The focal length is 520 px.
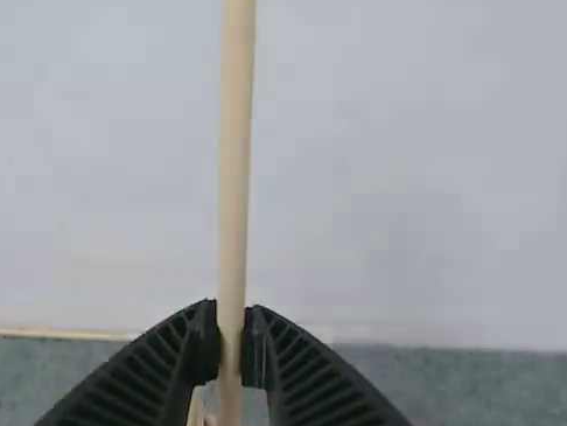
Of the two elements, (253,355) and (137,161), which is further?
(137,161)

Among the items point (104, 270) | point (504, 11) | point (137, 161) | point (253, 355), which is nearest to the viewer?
point (253, 355)

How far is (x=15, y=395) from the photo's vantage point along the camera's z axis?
39.6 cm

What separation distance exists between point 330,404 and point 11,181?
15.17 inches

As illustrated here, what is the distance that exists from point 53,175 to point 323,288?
0.24m

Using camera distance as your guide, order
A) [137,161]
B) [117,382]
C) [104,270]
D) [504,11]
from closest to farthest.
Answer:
[117,382]
[504,11]
[137,161]
[104,270]

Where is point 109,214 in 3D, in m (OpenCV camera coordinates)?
(-0.140, 0.001, 0.420)

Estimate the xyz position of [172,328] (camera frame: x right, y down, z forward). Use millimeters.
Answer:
(-24, 25, 112)

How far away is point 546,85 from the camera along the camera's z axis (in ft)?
1.21

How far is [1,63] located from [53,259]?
166 millimetres

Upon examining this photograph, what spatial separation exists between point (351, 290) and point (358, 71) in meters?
0.19

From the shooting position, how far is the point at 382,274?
1.482ft

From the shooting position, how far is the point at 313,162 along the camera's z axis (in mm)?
397

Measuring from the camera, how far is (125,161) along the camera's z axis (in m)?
0.40

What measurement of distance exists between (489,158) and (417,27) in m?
0.11

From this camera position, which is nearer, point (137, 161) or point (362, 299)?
point (137, 161)

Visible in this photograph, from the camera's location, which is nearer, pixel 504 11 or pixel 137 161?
pixel 504 11

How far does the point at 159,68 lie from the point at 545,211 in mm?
312

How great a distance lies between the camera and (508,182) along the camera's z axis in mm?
407

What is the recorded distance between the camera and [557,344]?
1.506ft

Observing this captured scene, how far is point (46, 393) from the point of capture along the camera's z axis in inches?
15.66

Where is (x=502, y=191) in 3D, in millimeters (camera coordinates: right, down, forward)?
(168, -16, 410)

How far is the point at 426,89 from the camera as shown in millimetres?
368
